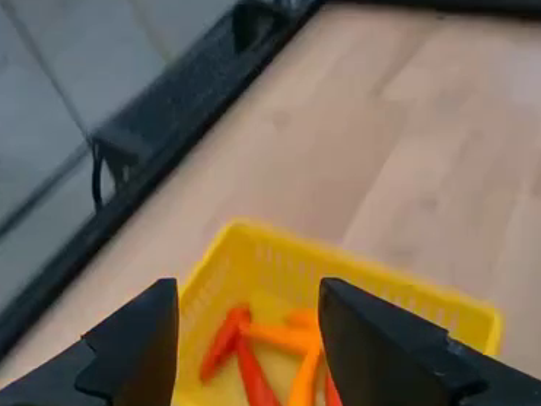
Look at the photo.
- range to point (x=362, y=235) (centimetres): 34
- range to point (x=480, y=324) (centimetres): 24
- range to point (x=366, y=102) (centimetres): 44
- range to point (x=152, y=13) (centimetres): 251
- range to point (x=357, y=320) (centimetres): 9
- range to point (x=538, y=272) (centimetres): 31
